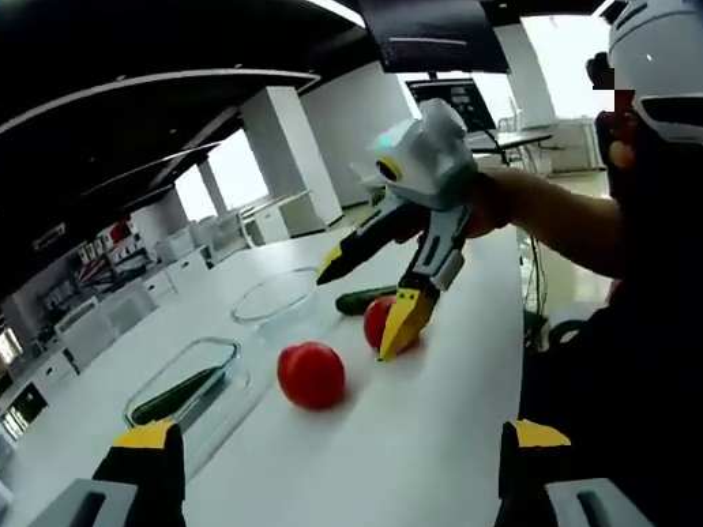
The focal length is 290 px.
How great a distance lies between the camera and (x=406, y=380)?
0.279m

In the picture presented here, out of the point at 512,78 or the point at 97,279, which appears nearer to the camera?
the point at 512,78

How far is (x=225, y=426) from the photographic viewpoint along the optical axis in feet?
0.937

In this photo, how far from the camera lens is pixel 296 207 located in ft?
14.231

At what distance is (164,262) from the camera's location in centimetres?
240.1

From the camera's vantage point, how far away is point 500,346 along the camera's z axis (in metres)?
0.271

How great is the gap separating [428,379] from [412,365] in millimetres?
30

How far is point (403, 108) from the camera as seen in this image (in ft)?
13.274

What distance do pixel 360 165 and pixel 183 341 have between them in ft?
8.208

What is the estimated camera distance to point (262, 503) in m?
0.179

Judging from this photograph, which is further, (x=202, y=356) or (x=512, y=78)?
(x=512, y=78)

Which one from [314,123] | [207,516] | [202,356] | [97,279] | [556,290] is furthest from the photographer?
[97,279]

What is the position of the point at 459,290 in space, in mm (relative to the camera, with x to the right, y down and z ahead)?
(158, 38, 398)

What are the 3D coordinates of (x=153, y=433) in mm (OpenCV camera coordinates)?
(-69, 58, 70)

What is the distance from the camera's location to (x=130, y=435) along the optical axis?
63mm

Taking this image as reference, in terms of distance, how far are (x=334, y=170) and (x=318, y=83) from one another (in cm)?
167.7

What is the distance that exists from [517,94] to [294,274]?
4502 millimetres

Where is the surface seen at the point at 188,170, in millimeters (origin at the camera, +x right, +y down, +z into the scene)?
(-3531, -2108, 5382)

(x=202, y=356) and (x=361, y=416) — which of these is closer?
(x=361, y=416)

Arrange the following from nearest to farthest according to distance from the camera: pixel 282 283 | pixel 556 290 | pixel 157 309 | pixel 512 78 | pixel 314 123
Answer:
pixel 282 283 → pixel 157 309 → pixel 556 290 → pixel 512 78 → pixel 314 123

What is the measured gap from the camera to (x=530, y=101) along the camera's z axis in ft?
10.365

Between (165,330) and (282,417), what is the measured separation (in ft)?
2.001

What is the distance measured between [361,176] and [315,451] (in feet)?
8.227
